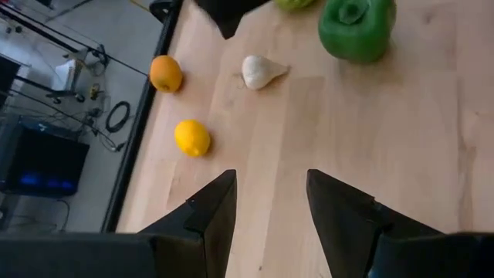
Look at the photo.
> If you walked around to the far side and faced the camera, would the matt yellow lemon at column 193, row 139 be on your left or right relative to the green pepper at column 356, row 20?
right
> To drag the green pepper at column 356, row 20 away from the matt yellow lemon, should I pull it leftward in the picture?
no
